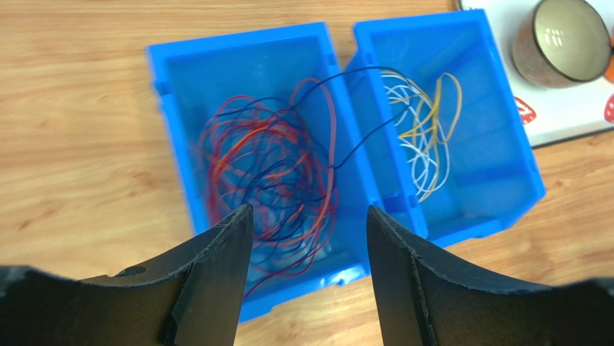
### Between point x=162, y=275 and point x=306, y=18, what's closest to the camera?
point x=162, y=275

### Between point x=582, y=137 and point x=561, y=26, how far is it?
16.4 cm

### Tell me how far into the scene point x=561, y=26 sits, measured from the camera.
43.9 cm

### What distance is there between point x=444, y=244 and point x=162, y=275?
32.3 cm

